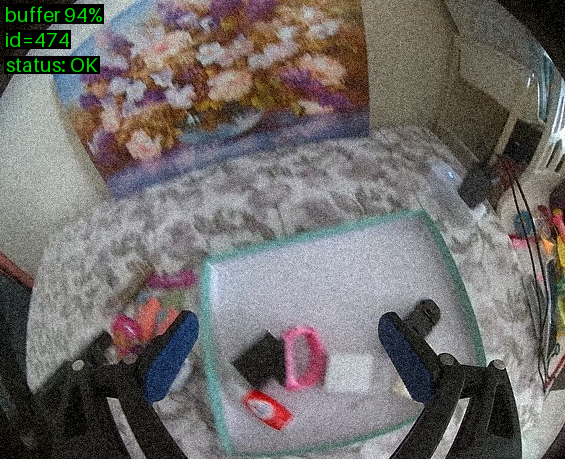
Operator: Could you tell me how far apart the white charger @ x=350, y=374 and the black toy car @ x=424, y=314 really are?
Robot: ~100 millimetres
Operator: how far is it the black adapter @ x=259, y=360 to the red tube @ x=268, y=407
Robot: Roughly 53 millimetres in a straight line.
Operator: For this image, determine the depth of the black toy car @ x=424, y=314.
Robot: Close to 189 millimetres.
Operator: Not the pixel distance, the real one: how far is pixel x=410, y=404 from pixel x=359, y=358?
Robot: 97 millimetres
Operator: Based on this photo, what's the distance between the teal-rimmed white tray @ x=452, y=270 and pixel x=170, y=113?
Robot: Roughly 504 millimetres.
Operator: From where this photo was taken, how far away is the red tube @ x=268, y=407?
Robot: 171 millimetres from the camera.
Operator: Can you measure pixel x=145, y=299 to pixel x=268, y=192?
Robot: Roughly 245 millimetres.
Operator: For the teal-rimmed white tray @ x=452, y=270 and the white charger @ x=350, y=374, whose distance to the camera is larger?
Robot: The farther one is the teal-rimmed white tray.
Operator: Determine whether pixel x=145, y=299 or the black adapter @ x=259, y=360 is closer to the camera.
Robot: That's the black adapter @ x=259, y=360.
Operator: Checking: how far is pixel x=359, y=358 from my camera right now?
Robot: 178 millimetres.
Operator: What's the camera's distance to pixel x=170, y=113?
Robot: It's about 295 millimetres away.
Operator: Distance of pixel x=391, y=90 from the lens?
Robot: About 347 millimetres from the camera.
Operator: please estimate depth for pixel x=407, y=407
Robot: It's roughly 161 millimetres from the lens.
